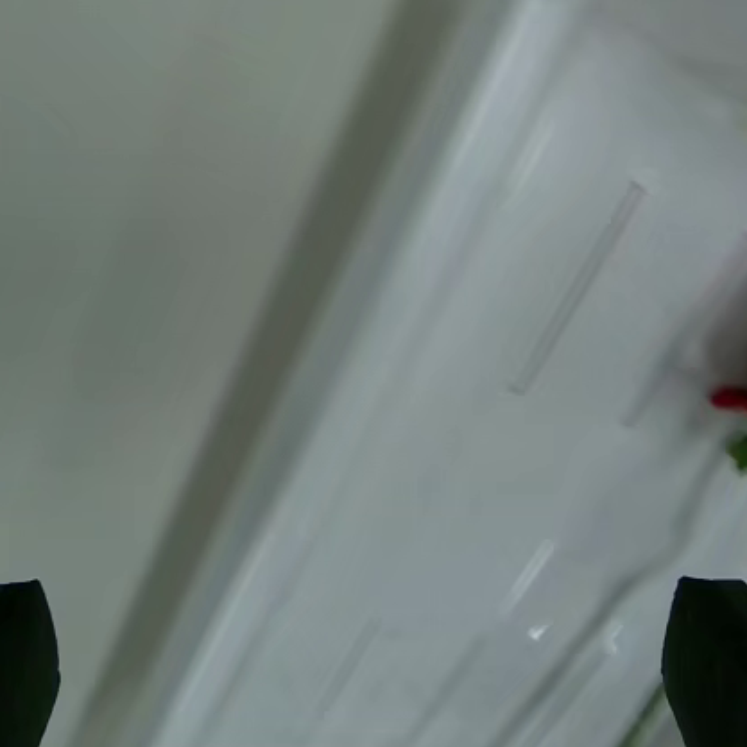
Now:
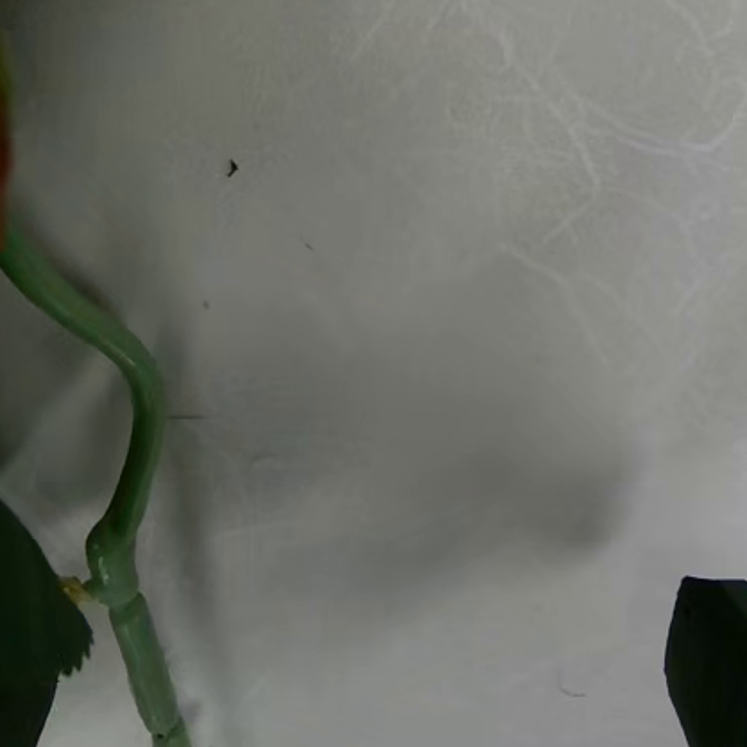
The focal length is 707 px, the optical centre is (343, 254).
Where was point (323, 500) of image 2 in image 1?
out of view
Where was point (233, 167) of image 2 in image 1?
out of view
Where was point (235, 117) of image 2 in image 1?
out of view
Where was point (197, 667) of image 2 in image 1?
out of view
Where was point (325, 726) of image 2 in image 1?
out of view
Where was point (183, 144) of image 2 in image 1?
out of view
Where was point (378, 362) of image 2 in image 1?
out of view
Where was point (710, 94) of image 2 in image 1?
out of view
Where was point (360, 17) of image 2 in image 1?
out of view
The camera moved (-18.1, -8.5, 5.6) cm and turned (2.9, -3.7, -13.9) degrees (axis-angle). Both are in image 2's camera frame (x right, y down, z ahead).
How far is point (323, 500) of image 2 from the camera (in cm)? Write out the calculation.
Same point in image 1: out of view, so can't triangulate
Estimated depth ≈ 11.3 cm
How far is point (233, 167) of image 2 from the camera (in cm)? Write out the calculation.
Same point in image 1: out of view, so can't triangulate
Estimated depth ≈ 9.1 cm
